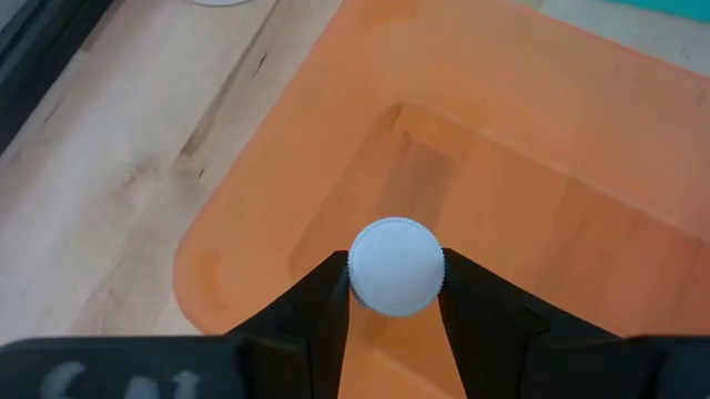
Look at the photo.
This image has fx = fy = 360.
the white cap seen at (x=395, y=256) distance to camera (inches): 4
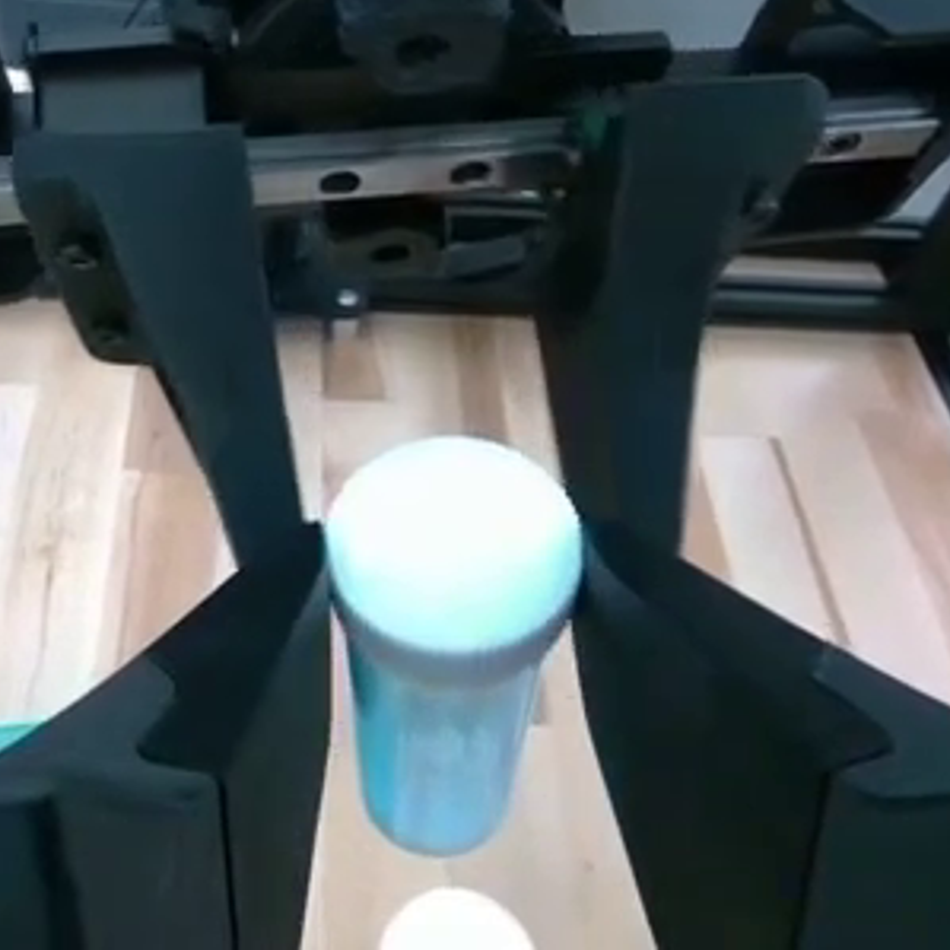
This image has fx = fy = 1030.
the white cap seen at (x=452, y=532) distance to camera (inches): 4
